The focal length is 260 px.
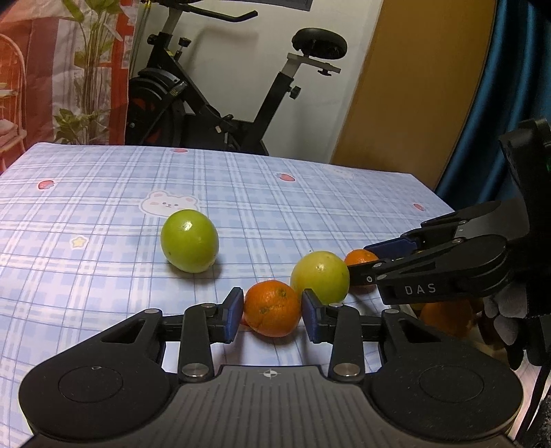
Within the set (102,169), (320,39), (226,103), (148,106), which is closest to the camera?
(102,169)

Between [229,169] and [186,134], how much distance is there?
78.4cm

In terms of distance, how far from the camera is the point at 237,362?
148 mm

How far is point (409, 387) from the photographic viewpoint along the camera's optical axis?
47 millimetres

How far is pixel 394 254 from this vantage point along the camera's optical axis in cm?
22.7

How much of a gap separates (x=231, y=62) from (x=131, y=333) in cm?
127.6

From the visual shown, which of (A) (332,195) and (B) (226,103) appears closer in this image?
(A) (332,195)

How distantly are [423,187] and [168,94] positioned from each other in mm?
963

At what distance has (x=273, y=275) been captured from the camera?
21.8 centimetres

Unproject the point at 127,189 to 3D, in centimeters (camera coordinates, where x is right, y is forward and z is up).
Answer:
(-17.4, 26.9, 4.9)

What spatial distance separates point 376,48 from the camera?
46.2cm

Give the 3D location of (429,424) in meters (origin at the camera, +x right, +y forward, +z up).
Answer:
(0.033, 0.035, -0.041)

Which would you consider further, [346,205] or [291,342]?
[346,205]

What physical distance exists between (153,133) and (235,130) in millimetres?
384

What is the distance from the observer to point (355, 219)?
1.084ft

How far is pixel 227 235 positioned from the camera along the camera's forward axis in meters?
0.245

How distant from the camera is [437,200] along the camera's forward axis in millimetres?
509

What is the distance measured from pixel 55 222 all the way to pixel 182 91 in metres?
0.903

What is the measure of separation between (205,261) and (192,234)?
22 mm

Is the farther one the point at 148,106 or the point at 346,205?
the point at 148,106

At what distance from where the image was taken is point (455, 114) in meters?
0.492

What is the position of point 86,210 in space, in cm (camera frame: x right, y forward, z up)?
(-19.9, 22.1, 2.1)

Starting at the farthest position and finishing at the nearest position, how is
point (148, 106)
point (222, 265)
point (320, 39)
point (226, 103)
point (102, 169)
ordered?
point (226, 103)
point (148, 106)
point (320, 39)
point (102, 169)
point (222, 265)
